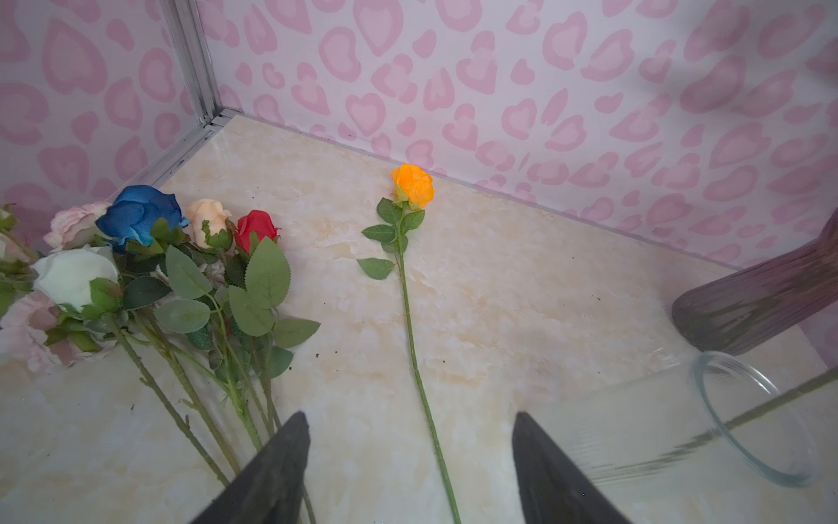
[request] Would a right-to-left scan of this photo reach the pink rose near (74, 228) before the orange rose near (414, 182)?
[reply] No.
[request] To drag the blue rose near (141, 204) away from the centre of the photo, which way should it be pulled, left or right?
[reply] Left.
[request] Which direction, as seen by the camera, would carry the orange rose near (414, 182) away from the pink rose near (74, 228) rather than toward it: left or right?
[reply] Right.
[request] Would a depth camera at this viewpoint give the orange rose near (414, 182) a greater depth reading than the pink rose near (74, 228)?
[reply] Yes.
